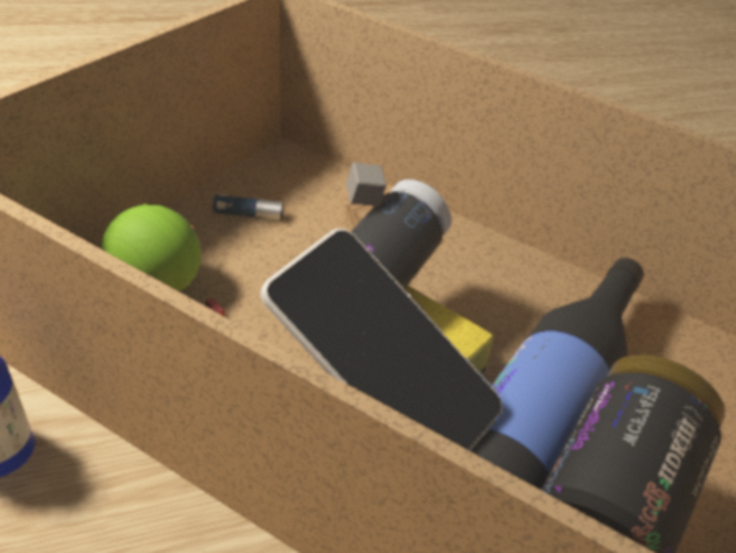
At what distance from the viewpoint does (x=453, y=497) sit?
1.161 feet

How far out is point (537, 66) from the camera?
3.499 ft

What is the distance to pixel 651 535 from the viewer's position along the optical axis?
0.39 meters

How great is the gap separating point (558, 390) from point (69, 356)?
12.91 inches

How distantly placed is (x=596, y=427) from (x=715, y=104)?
76.0 cm

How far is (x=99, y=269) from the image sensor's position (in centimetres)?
42.8

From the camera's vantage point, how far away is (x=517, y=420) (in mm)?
476

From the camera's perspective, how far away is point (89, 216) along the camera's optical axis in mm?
668

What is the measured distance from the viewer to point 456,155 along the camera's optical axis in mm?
736

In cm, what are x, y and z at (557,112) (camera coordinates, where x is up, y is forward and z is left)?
(14.3, 65.0, -16.5)

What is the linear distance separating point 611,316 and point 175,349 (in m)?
0.33

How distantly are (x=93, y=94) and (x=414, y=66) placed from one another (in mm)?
281

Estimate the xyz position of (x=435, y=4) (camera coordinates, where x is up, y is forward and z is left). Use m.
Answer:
(0.434, 1.210, -0.109)

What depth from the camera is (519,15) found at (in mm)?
1205

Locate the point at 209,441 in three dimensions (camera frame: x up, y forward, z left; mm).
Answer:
(-102, 468, 96)

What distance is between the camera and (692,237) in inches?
25.07
